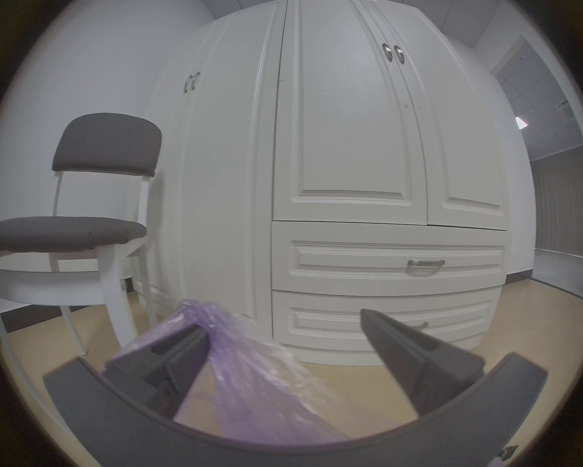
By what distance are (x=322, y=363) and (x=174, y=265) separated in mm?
606

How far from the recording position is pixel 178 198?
1.529 feet

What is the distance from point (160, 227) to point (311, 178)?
575 mm

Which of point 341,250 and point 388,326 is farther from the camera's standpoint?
point 341,250

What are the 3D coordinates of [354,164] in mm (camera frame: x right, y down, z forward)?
(155, -170, 351)

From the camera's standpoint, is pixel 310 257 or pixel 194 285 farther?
pixel 194 285

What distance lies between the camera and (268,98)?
37.9 centimetres

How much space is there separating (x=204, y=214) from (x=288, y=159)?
298 millimetres

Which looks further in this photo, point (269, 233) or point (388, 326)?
point (269, 233)

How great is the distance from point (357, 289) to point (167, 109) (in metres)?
1.006

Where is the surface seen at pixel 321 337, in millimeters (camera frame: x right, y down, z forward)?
(85, 291, 392)

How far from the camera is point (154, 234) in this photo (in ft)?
1.656

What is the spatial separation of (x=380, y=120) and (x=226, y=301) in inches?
26.80

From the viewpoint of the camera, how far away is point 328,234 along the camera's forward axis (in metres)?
0.369

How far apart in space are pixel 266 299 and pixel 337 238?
255 mm

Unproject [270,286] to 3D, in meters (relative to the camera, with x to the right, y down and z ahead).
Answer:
(-0.057, 0.142, 0.411)

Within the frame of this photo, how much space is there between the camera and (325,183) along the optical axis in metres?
0.368

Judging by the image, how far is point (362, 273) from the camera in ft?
1.174

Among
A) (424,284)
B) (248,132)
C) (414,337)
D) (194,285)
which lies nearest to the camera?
(414,337)

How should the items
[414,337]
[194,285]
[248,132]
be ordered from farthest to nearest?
[194,285], [248,132], [414,337]

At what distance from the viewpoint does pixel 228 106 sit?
40.7cm

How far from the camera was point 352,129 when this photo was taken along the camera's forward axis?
34.4 centimetres

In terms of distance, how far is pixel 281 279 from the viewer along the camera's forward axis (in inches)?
15.80
